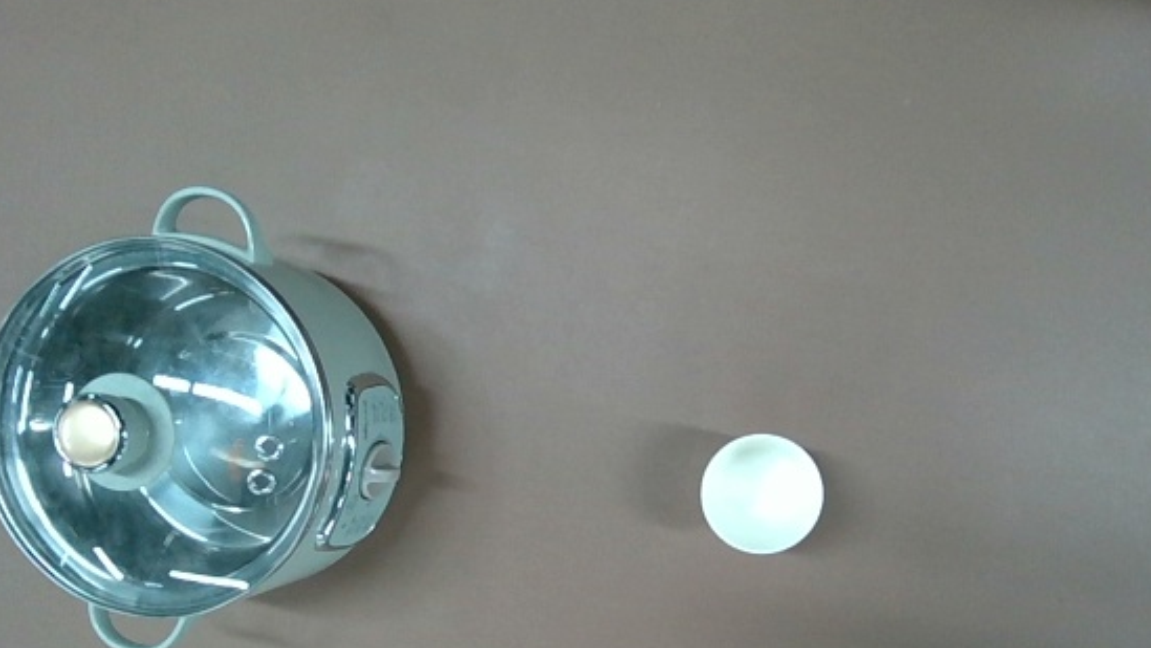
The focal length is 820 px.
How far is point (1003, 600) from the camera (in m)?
0.586
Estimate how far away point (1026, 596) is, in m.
0.583
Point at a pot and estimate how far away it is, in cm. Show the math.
Position in the image: (193, 416)
Edges: (84, 250), (282, 583)
Size in the image = sqrt((282 - 84)^2 + (583 - 250)^2) = 387 px
True size: about 24.6 cm
Distance = focal length * true size / size in the image = 820 * 24.6 / 387 = 52.1 cm
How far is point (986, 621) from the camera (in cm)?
58.8
